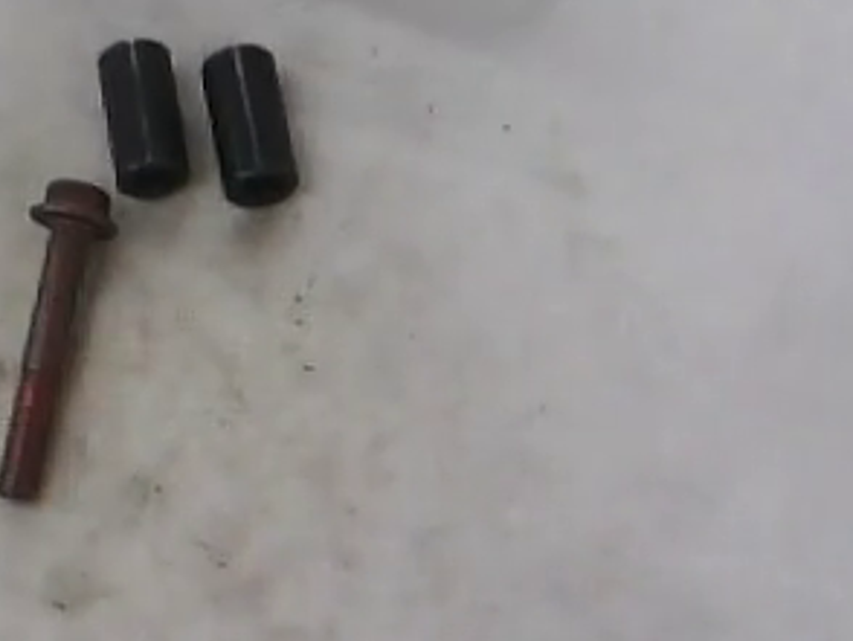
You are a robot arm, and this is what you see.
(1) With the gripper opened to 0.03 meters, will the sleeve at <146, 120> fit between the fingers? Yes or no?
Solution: Yes.
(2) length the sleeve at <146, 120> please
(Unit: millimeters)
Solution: Estimated 36 millimeters.
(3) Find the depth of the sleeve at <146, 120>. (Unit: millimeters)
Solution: Somewhere near 327 millimeters.
